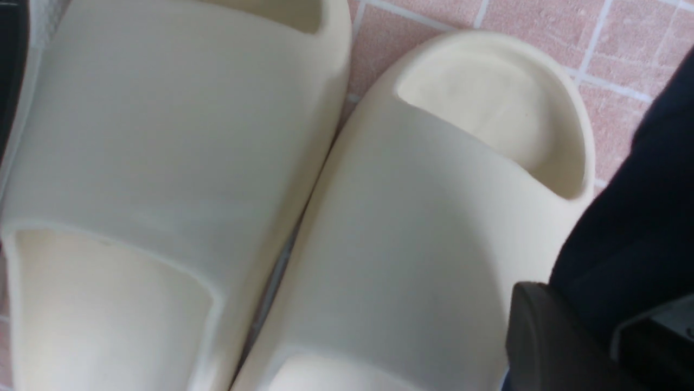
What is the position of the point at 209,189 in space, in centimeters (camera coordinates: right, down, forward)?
(-4.5, -0.5, 14.9)

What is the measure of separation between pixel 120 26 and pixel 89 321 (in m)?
0.130

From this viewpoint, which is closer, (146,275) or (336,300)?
(336,300)

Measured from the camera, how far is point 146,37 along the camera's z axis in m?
0.158

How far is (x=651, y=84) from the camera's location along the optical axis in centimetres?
20.5

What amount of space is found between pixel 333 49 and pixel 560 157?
9.9 centimetres

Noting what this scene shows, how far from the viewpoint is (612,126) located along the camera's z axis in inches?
8.29

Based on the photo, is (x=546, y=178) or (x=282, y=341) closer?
(x=282, y=341)

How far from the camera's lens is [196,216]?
147 millimetres

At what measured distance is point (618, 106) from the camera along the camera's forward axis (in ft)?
0.684

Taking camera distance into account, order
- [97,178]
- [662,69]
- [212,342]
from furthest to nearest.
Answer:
[662,69] > [212,342] > [97,178]

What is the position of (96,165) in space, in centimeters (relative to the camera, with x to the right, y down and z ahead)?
(-7.7, -1.2, 14.7)

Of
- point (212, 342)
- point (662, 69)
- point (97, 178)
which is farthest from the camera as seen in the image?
point (662, 69)

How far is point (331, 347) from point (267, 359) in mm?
34

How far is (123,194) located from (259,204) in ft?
0.131

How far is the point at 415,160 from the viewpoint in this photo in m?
0.158

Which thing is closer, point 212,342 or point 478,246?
point 478,246

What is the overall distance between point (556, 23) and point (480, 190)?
93mm

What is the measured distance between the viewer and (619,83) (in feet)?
0.676

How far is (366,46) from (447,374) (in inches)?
5.31

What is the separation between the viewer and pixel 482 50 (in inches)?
7.37

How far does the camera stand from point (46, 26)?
19.4 centimetres

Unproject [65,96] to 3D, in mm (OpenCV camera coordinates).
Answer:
(-90, -33, 153)
